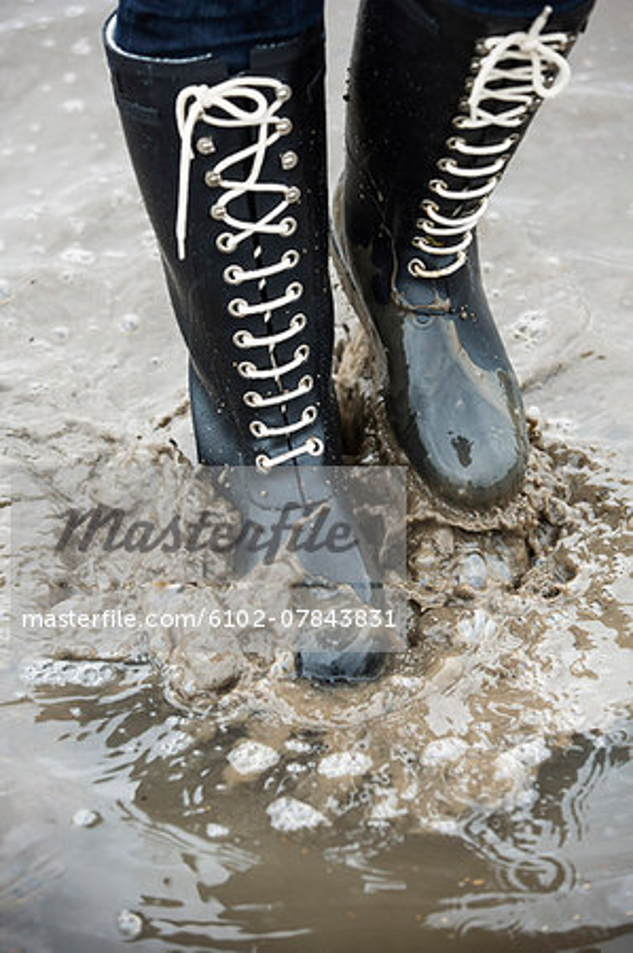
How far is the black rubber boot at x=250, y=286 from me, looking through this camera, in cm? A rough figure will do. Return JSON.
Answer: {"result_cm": 101}
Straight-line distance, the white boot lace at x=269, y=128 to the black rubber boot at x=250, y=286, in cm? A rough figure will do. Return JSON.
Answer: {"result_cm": 11}
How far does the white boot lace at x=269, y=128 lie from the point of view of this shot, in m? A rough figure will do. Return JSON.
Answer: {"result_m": 0.95}
